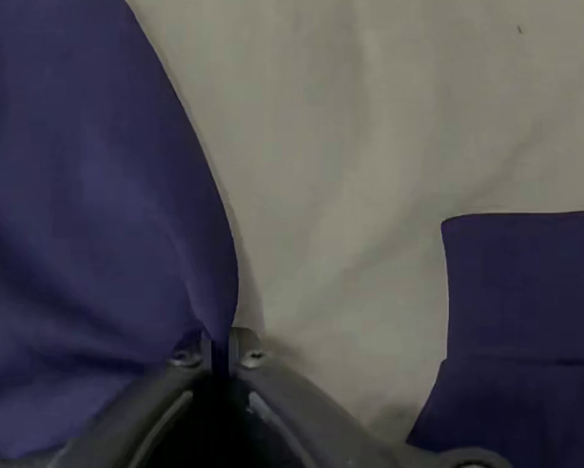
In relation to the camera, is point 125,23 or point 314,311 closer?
point 314,311

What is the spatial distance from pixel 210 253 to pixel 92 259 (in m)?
0.052

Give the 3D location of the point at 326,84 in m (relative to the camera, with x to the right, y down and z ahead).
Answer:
(0.016, -0.063, 0.141)

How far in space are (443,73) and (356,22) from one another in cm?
5.0

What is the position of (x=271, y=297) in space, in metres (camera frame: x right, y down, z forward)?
(-0.006, 0.022, 0.120)

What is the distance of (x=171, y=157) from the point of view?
131 mm

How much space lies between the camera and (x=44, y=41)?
15.5 cm

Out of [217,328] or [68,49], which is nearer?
[217,328]

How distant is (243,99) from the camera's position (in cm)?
14.6

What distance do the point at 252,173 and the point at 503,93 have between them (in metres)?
0.112

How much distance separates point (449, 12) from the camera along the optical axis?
14.3 centimetres

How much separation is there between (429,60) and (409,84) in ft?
0.058

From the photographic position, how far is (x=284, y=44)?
152mm

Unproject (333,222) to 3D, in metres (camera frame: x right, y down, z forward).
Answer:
(0.015, -0.004, 0.124)

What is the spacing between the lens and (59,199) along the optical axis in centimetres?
13.5

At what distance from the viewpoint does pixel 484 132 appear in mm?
123

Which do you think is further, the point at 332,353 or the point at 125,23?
the point at 125,23

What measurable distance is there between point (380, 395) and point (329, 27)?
0.515 feet

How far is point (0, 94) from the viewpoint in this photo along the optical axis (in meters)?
0.152

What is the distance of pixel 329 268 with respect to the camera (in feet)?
0.391

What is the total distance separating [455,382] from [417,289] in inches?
1.31
